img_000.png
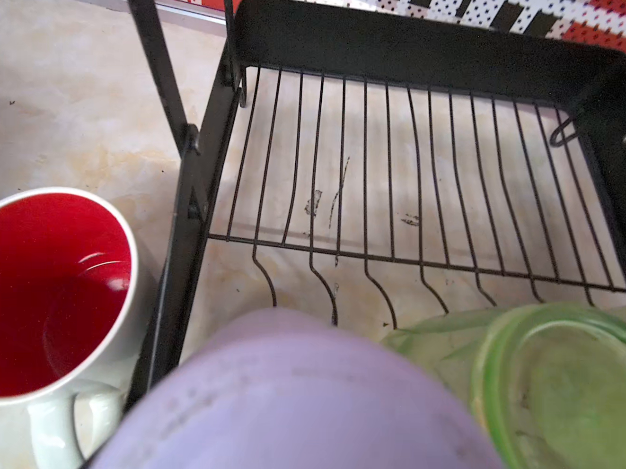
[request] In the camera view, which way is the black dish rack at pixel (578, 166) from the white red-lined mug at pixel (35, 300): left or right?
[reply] right
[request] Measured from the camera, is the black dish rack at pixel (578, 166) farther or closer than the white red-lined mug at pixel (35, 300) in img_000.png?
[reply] farther
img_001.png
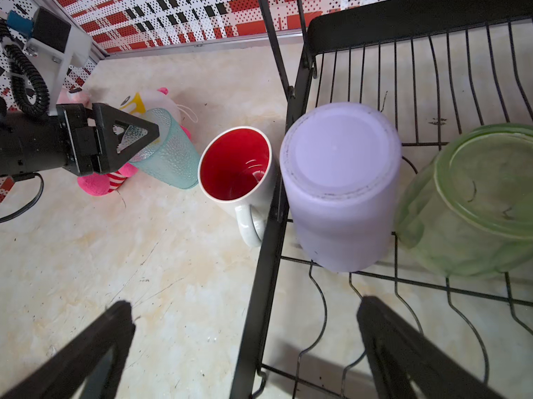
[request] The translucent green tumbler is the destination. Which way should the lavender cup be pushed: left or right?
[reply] right
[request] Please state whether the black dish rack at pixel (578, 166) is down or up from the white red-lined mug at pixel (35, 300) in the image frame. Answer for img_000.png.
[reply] up
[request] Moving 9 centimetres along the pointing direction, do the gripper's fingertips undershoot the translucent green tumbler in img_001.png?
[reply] nope
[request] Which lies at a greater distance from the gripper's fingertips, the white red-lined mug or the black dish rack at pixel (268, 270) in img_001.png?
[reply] the white red-lined mug
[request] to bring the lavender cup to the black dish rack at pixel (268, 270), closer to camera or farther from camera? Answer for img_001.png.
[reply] farther
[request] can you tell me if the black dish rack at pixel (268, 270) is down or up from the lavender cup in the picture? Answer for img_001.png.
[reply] down
